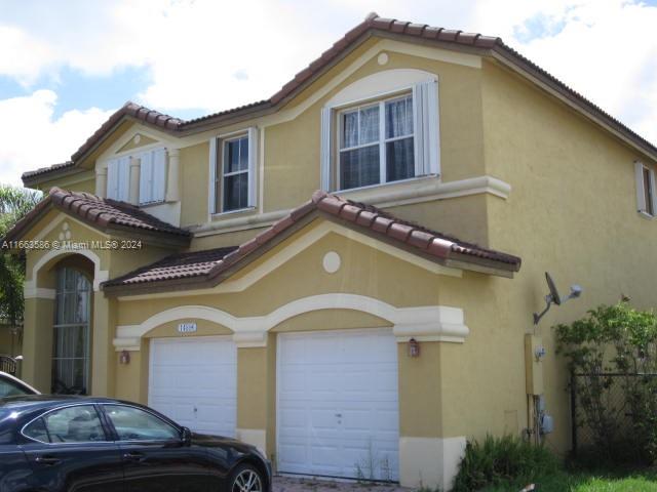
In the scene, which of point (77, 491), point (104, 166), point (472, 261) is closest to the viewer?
point (77, 491)

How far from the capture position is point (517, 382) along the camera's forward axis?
12.2 metres

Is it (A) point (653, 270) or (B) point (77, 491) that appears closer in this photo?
(B) point (77, 491)

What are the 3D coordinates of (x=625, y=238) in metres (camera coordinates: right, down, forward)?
(6.37, -0.16, 16.80)

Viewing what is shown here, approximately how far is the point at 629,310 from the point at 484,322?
325 cm

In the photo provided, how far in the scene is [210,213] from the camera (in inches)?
612

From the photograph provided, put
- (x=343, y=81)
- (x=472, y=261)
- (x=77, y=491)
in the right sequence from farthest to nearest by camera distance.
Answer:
1. (x=343, y=81)
2. (x=472, y=261)
3. (x=77, y=491)

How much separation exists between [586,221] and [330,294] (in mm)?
6204

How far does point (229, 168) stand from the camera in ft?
51.7

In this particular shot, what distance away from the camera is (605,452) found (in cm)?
1294

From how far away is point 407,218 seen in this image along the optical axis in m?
12.8

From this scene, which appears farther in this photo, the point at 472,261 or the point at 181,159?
the point at 181,159

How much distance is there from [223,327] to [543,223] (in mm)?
5815

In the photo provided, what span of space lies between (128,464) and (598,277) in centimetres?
1069

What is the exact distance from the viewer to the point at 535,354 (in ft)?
40.9

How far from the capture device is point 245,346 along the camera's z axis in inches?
496

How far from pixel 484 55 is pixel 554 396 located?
5817 millimetres

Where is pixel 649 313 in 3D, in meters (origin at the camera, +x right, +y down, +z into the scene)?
(5.44, 1.14, 13.29)

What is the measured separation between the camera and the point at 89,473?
7.44m

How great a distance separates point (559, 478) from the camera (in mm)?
11016

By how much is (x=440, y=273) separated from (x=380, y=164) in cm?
333

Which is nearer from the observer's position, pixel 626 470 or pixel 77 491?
pixel 77 491

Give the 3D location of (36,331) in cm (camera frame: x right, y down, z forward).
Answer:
(-582, 171, 1562)
